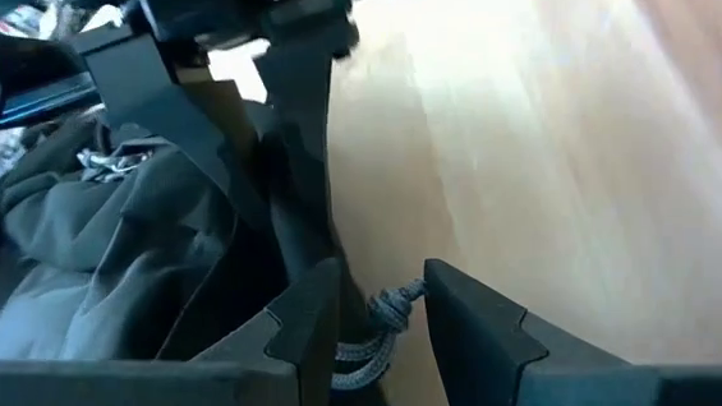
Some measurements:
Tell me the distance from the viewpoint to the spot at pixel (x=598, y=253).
138 mm.
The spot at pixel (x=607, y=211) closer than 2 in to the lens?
No.
